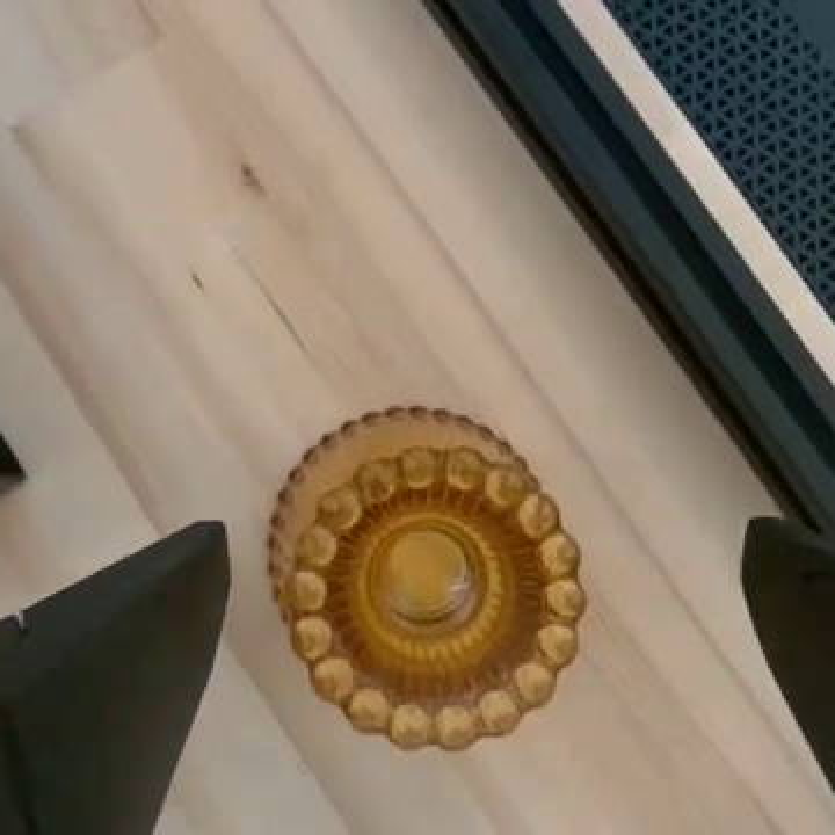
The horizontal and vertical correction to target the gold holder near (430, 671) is 0.009 m to the left and 0.038 m down.
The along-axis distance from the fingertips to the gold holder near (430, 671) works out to 0.021 m.
